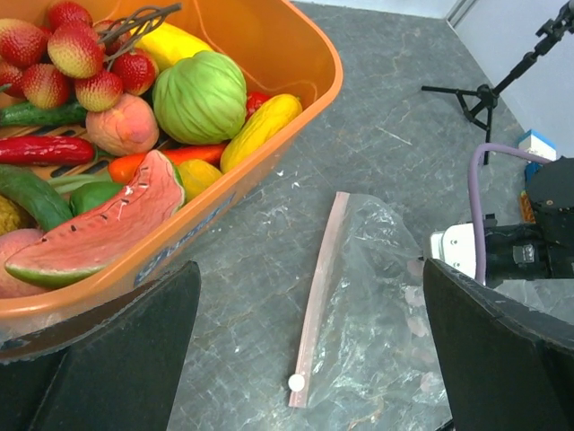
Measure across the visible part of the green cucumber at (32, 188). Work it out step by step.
True span ≈ 2.6 cm
Edges: (20, 205), (40, 178)
Apparent span = √((40 − 20)² + (205 − 178)²) = 34 px
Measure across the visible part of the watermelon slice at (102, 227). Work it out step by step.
True span ≈ 13.4 cm
Edges: (29, 283), (176, 172)
Apparent span = √((176 − 29)² + (283 − 172)²) = 184 px
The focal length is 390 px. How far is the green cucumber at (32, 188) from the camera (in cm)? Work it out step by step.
Distance = focal length × true span / apparent span = 390 × 2.6 / 34 = 29.8 cm
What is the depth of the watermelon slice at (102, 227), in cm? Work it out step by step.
Distance = focal length × true span / apparent span = 390 × 13.4 / 184 = 28.4 cm
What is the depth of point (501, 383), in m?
0.086
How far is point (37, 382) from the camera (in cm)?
6.1
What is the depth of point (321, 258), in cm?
47.1
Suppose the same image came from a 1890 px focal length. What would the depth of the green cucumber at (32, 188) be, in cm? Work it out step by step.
Distance = focal length × true span / apparent span = 1890 × 2.6 / 34 = 144.5 cm
